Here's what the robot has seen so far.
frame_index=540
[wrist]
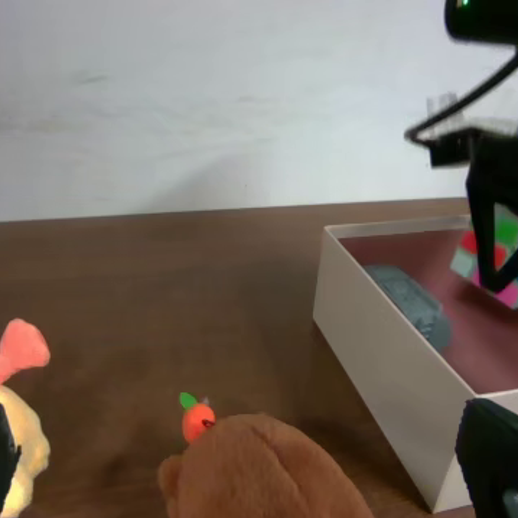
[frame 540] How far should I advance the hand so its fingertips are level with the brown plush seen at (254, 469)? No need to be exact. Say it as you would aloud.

six centimetres

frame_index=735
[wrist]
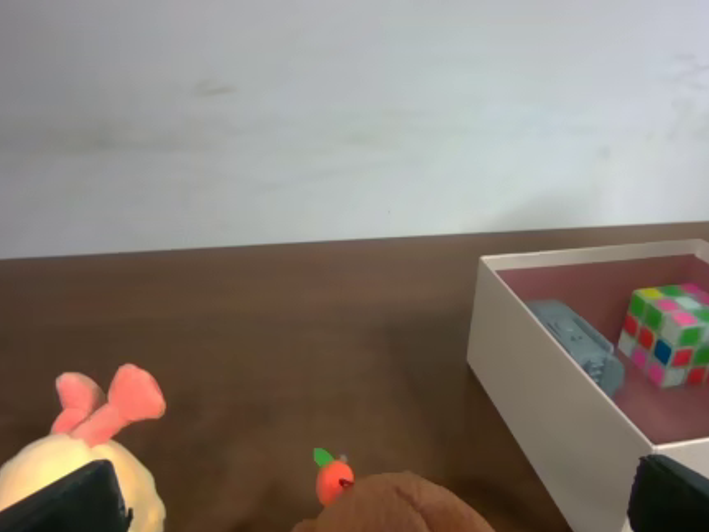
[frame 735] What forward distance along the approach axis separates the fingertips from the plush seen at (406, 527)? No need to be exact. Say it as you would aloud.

six centimetres

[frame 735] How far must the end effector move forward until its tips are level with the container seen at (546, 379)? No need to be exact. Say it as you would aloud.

eighteen centimetres

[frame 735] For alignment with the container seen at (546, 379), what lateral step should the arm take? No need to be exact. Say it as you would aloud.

nine centimetres right

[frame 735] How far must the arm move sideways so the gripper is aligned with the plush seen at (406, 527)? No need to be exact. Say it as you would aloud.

one centimetre right

